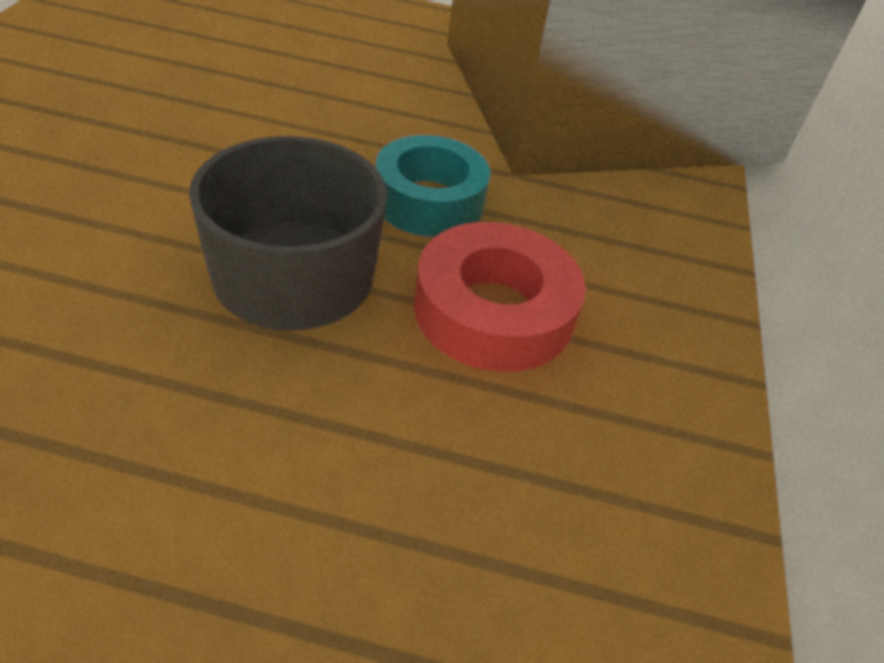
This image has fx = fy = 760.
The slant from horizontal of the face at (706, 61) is 90°.
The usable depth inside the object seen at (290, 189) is 4 centimeters.
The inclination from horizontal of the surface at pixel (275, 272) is 86°.
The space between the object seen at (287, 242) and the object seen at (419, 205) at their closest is 2 centimeters.
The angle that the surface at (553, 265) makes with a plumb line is 90°.
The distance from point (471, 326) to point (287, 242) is 9 centimeters.
